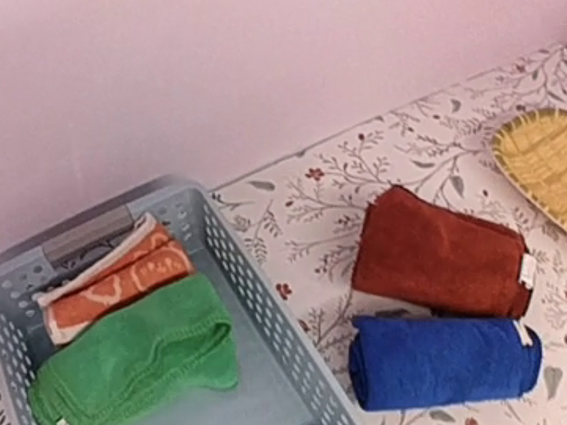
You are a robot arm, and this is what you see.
Query: Is the gripper opening of 0.17 m wide enough to fit around the green towel located at (165, 344)? True or false?
Result: True.
Query: Toward the wicker tray located at (563, 163), does the green towel located at (165, 344) need to move up or down in the image?
Result: Up.
Query: The wicker tray located at (563, 163) is the goal: which vertical direction on screen gets the cloth located at (406, 363) there?
Result: Up.
